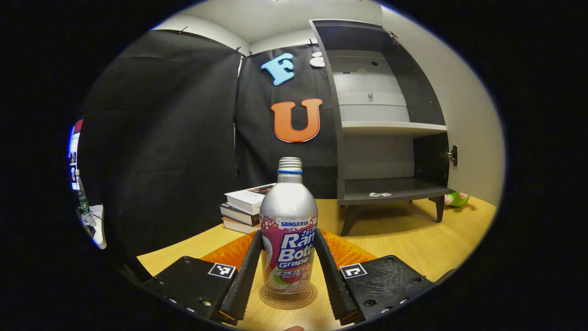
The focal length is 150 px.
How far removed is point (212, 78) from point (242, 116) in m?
0.411

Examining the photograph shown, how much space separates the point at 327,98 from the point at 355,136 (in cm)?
42.5

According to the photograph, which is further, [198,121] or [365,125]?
[198,121]

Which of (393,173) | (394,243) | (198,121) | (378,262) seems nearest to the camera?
(378,262)

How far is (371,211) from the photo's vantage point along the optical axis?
491 millimetres

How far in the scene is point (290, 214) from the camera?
4.37 inches

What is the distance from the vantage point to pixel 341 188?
1.092 feet

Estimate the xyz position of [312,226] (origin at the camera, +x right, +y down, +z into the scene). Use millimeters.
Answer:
(17, 60, 118)

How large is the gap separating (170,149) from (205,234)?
54.5 centimetres

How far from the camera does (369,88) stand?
20.28 inches

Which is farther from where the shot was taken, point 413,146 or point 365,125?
point 413,146

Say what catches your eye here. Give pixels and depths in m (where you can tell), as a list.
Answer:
- coaster (288,296)
- metal bottle (288,230): 0.109 m
- wooden table (413,243)
- green toy (455,199)
- cabinet (381,138)

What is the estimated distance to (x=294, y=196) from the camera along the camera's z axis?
12.1 cm

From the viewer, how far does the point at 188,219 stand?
2.039 feet

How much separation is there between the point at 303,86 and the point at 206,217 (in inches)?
42.11

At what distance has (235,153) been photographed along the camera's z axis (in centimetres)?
86.4

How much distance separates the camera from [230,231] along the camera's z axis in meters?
0.397

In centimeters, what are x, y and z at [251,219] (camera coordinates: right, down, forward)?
(-11.5, 16.4, 36.8)
